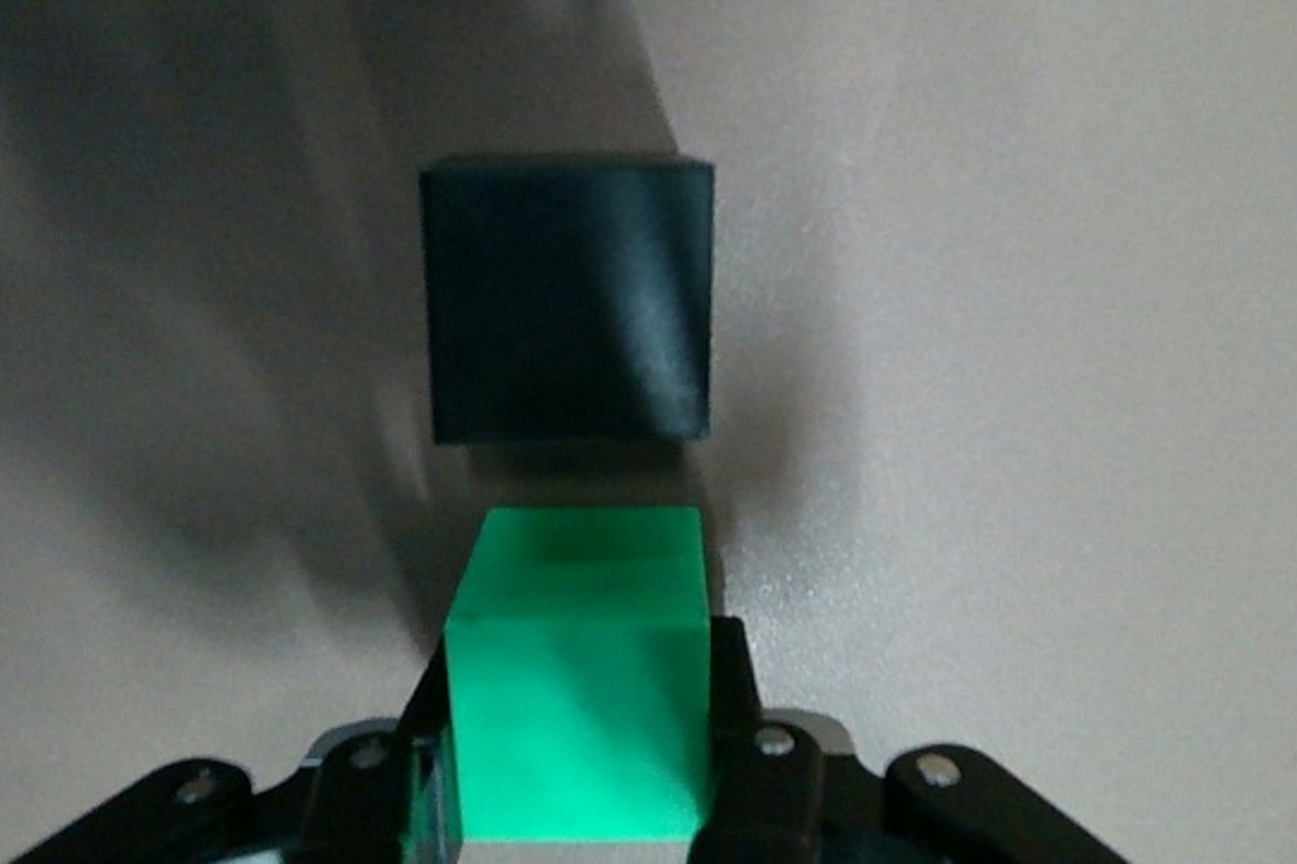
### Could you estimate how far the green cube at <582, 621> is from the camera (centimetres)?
12.4 cm.

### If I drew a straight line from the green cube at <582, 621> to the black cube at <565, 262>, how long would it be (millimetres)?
48 mm.

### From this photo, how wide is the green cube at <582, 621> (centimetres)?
3.5 cm.

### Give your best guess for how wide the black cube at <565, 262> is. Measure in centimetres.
3.5 cm.

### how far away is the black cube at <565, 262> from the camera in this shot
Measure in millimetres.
116 mm.

